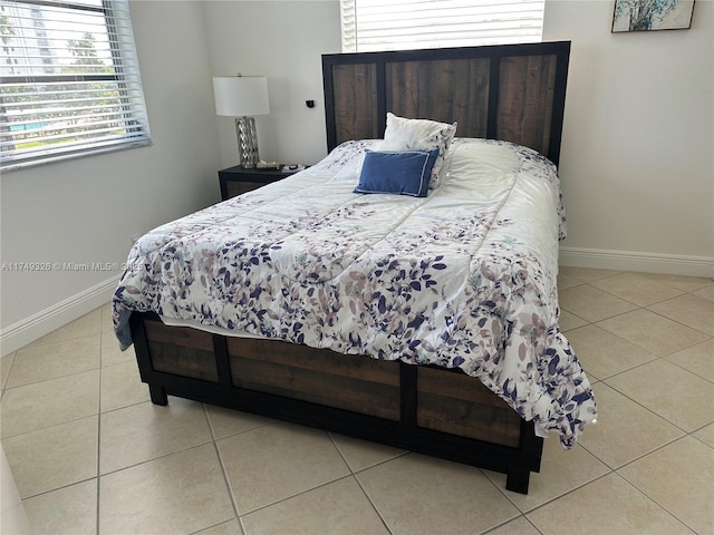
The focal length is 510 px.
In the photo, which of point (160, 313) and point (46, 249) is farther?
point (46, 249)

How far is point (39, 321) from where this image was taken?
2775 mm

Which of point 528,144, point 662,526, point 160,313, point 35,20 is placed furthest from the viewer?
point 528,144

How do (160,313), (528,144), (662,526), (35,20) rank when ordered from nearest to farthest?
(662,526) < (160,313) < (35,20) < (528,144)

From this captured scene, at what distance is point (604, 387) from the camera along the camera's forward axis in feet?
7.16

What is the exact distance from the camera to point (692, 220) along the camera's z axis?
3234 mm

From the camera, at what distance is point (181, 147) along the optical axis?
12.4ft

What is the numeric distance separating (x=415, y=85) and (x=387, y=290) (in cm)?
215

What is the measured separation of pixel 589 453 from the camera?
1816 mm

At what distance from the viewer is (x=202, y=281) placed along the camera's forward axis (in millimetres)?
1825

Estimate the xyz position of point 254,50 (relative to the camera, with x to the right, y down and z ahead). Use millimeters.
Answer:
(-773, -1644, 3836)

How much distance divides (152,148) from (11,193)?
1087 mm

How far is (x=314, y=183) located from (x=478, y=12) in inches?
63.0

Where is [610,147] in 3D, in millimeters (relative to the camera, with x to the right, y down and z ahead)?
(1625, -768, 3242)

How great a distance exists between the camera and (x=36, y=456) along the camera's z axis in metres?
1.90

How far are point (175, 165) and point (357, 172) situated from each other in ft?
5.33

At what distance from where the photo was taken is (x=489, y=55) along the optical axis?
3111mm

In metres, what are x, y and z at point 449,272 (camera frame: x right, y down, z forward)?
(0.28, 0.02, 1.54)

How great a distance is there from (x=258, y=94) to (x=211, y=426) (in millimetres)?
2412

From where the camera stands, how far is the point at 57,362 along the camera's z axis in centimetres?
254

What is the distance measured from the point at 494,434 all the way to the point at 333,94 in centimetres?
267

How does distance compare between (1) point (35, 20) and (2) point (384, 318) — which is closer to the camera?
(2) point (384, 318)

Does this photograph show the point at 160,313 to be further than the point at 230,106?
No
